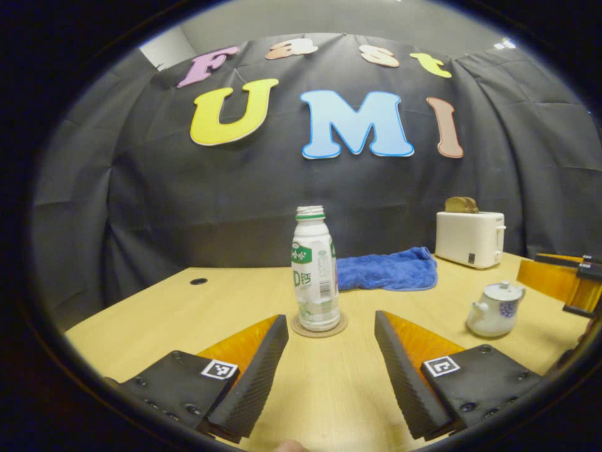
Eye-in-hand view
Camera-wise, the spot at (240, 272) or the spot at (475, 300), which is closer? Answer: the spot at (475, 300)
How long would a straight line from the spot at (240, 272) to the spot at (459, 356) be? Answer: 63.3 cm
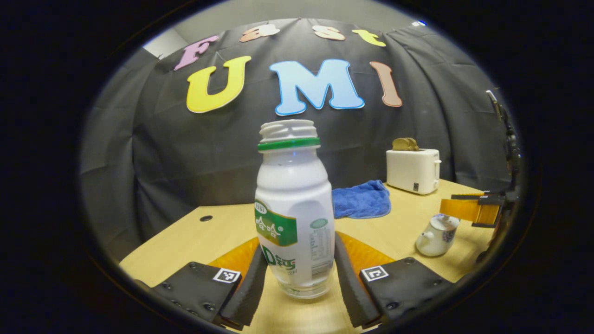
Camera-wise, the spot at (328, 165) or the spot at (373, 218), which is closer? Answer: the spot at (373, 218)
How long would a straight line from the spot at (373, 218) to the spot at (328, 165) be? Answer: 29.6 cm
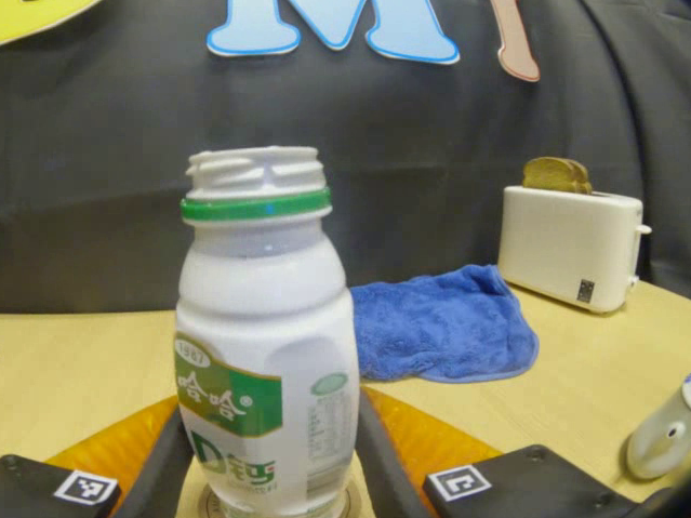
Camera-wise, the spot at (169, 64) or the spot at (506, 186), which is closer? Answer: the spot at (169, 64)
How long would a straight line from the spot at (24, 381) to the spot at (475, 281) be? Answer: 53.1 cm
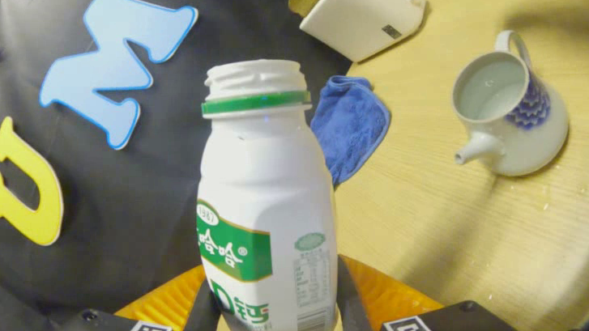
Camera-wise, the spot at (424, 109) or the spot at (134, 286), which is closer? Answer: the spot at (424, 109)
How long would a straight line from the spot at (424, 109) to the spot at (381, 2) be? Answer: 23.8 cm
